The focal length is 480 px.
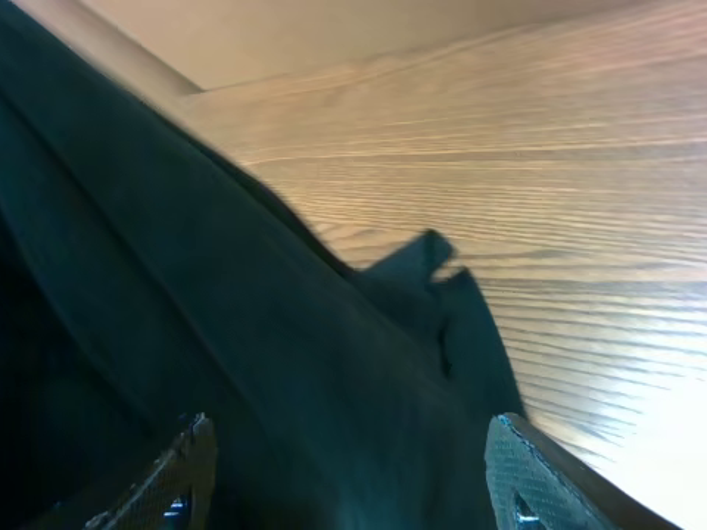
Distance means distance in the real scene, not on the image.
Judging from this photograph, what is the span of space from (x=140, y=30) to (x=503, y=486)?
929mm

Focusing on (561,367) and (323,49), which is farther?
(323,49)

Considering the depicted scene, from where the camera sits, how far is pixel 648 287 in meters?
0.317

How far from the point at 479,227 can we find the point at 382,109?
23.3cm

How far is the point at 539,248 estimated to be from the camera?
14.77 inches

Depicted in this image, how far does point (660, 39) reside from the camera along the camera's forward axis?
398mm

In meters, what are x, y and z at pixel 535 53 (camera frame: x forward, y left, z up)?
(0.473, -0.181, 0.210)

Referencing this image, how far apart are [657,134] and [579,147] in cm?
5.5

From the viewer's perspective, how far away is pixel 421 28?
1.830 feet

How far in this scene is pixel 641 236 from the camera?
0.335 metres

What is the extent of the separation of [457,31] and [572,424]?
43.6 centimetres

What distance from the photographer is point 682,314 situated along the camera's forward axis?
0.981 feet

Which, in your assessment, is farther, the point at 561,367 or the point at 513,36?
the point at 513,36

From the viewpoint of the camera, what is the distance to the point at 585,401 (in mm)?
308

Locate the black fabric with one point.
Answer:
(177,324)

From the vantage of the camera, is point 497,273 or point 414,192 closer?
point 497,273

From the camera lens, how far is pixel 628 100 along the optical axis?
0.389 m

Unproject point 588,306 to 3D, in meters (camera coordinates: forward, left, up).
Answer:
(0.334, -0.164, -0.029)
